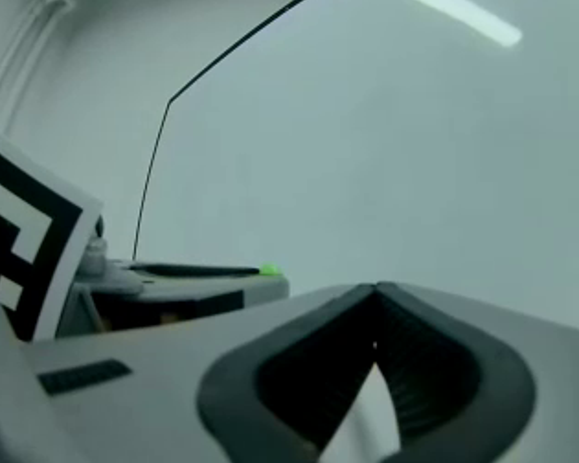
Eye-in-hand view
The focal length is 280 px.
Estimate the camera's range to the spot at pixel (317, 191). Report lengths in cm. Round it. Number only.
29
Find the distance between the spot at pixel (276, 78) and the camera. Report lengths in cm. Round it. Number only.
39
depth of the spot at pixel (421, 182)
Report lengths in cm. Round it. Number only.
20
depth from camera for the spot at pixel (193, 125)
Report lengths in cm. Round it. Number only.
64
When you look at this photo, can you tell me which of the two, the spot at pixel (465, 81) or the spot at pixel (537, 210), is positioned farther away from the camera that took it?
spot at pixel (465, 81)
